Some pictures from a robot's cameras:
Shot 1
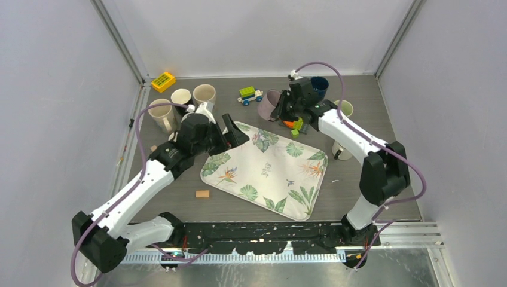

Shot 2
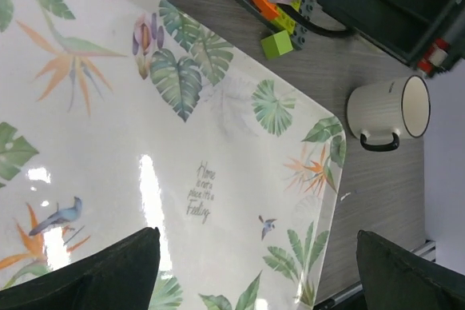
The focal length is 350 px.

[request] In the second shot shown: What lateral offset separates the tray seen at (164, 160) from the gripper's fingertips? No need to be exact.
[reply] Left by 9 cm.
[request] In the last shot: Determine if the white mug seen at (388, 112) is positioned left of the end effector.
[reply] Nope.
